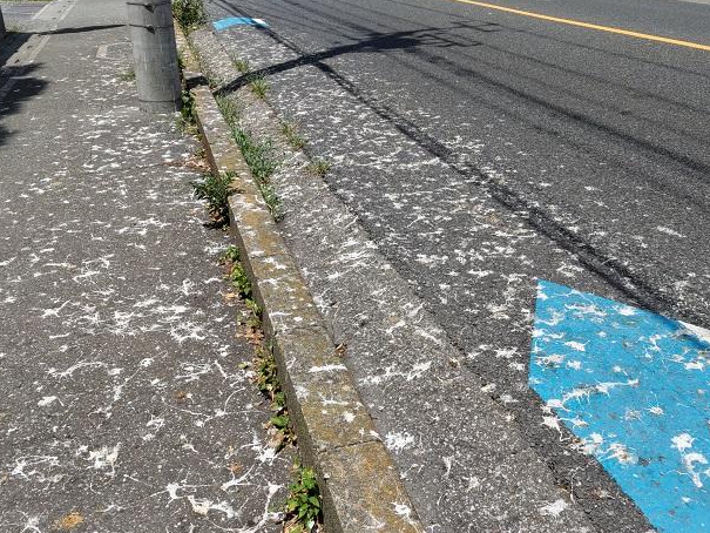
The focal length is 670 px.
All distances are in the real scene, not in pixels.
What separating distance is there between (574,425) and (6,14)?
591 inches

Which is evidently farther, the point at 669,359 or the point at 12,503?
the point at 669,359

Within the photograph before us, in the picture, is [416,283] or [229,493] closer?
[229,493]

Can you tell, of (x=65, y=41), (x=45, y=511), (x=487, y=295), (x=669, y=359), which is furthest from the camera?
(x=65, y=41)

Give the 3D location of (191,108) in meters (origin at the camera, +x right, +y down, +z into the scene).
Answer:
(-1.43, -1.38, 5.88)

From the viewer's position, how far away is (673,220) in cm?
367

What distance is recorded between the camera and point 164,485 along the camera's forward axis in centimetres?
213

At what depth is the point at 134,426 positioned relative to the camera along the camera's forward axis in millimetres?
2367

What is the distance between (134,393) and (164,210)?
5.96ft

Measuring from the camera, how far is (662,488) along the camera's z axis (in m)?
1.97

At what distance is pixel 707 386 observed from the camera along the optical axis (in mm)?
2367

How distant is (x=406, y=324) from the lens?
2.79m

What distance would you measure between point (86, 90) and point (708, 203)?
19.8 feet

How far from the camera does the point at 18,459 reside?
2219 millimetres

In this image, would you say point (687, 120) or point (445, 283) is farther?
point (687, 120)

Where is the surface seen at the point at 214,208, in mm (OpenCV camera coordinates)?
(-851, -352, 4062)

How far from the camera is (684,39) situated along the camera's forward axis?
895 centimetres

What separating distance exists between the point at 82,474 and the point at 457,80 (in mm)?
5705

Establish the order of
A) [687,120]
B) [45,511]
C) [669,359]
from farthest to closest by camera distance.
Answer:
[687,120], [669,359], [45,511]

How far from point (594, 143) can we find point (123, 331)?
358 centimetres

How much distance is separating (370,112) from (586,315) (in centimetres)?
352

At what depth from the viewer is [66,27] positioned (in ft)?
38.5

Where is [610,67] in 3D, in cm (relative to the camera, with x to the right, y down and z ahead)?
(276, -215, 720)
